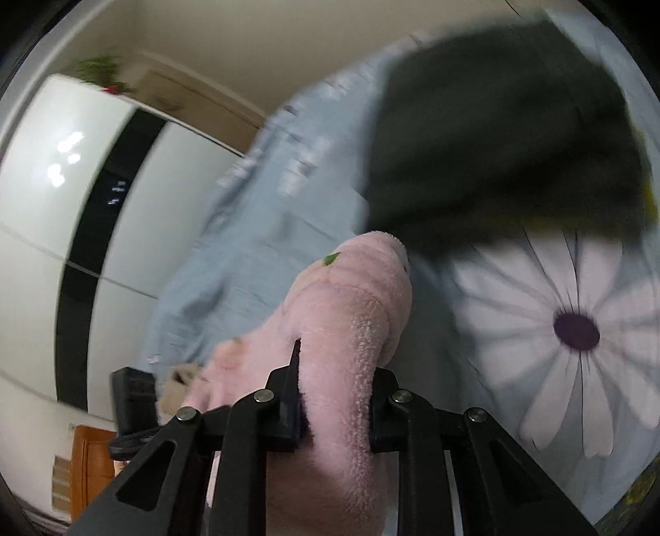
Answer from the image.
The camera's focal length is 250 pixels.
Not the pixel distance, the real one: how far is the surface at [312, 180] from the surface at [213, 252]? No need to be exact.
The distance separating the surface at [312, 180] and the surface at [213, 252] is roughly 0.52 m.
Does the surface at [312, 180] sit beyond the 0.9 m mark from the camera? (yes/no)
No.
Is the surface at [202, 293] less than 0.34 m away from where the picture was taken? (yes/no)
No.
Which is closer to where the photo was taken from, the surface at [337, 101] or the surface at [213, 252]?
Between the surface at [337, 101] and the surface at [213, 252], the one closer to the camera is the surface at [337, 101].
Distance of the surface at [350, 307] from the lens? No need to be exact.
Measured from the camera, the surface at [350, 307] is 0.11 m away.
